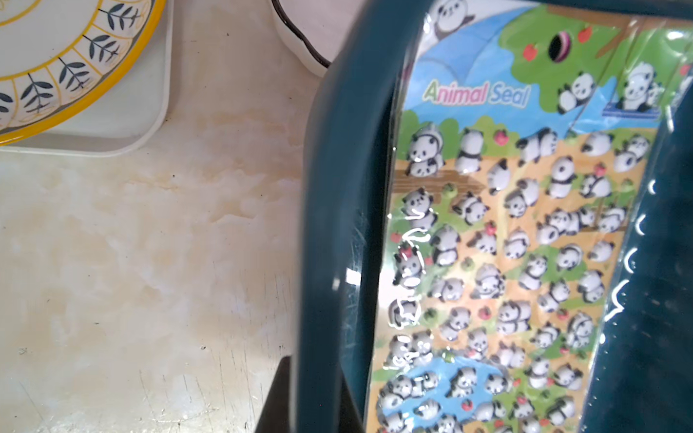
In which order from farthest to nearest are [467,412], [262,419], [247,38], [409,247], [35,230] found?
[247,38] > [35,230] > [467,412] > [409,247] > [262,419]

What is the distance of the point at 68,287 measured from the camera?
163 mm

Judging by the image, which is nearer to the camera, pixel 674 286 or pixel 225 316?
pixel 674 286

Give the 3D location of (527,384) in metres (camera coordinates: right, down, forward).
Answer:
(0.066, 0.058, 0.137)

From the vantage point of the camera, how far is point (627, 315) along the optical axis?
146mm

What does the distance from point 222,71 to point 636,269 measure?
22.0 centimetres

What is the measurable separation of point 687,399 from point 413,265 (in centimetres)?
12.1

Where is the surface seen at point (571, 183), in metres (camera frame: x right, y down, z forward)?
(0.071, -0.011, 0.115)

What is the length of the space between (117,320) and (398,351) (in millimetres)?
160

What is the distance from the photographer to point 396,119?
8.9 cm

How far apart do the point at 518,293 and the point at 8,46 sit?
0.26m

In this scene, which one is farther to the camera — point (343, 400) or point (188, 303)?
point (188, 303)

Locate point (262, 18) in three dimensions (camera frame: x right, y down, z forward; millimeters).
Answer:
(-56, -123, 204)

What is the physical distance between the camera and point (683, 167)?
0.13 meters

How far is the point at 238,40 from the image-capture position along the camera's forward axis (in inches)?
7.78

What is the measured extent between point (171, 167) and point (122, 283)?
0.07 m

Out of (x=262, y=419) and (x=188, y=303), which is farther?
(x=188, y=303)

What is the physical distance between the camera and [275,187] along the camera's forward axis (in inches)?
8.26

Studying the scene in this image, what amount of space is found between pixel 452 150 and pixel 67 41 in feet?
0.65

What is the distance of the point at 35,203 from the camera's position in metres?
0.16

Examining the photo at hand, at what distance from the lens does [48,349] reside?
16.1 cm

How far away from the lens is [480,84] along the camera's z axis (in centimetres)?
9.2

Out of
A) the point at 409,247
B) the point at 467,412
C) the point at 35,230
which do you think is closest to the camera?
the point at 409,247
